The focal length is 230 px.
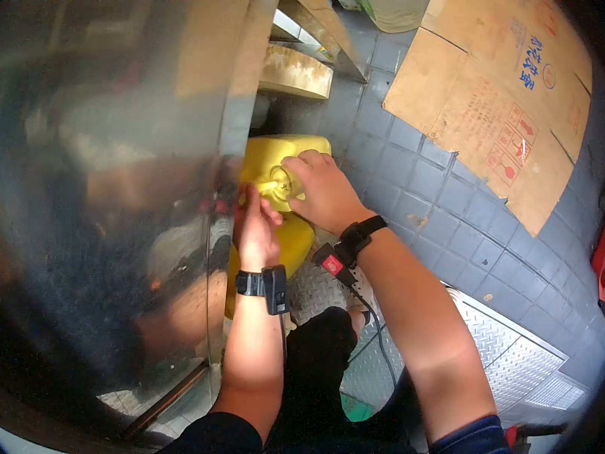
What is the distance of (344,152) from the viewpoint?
0.633m

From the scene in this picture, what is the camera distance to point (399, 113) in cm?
52.8

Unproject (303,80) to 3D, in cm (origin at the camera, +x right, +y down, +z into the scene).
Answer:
(0.9, -27.6, 37.7)

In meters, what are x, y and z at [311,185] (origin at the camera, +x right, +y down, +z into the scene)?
(0.013, -0.060, 0.330)

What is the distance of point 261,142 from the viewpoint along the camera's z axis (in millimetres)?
448

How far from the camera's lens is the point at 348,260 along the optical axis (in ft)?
1.047

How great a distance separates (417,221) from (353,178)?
0.749ft

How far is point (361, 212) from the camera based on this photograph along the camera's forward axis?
331 mm

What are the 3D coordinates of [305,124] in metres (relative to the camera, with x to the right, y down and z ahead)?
(0.015, -0.304, 0.646)

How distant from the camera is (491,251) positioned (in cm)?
53.0

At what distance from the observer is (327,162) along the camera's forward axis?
35.8 centimetres

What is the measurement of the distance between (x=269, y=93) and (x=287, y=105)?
3.23 inches

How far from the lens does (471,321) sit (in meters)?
0.610

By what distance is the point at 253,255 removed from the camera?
0.338m
